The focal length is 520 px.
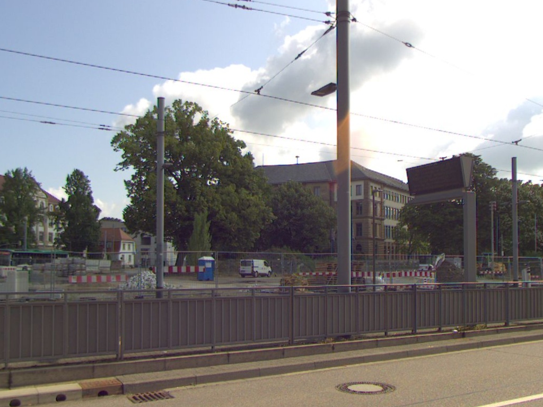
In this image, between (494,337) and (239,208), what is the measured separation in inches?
2485

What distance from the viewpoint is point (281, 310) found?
8.57 m

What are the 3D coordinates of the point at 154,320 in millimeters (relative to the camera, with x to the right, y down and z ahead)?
(-1707, 1640, 7498)

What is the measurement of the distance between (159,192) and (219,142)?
31.3 ft

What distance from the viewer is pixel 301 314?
28.9 ft

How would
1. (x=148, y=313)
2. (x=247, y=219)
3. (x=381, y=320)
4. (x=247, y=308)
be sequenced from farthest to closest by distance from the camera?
(x=247, y=219) > (x=381, y=320) > (x=247, y=308) > (x=148, y=313)

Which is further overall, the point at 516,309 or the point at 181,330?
the point at 516,309

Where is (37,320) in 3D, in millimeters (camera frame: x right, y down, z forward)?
(-3055, 1470, 6732)

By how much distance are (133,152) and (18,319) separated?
5638 centimetres

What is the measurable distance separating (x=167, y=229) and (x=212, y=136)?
1345 cm

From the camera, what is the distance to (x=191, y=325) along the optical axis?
25.5 ft

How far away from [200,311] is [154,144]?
57276mm

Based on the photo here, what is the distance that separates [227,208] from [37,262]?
27.8 meters

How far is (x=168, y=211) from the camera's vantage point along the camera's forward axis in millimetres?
60925

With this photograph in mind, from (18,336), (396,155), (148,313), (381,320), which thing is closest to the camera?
(18,336)

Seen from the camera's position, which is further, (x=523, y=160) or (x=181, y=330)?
(x=523, y=160)

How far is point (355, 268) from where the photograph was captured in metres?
29.3

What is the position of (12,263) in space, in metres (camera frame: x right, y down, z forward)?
(-27.76, 6.19, 55.66)

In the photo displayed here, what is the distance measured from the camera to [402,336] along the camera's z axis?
9.81m

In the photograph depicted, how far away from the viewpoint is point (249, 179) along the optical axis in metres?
72.9

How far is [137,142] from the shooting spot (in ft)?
199

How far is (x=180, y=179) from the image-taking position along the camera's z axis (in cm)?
5952

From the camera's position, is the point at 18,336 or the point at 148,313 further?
the point at 148,313
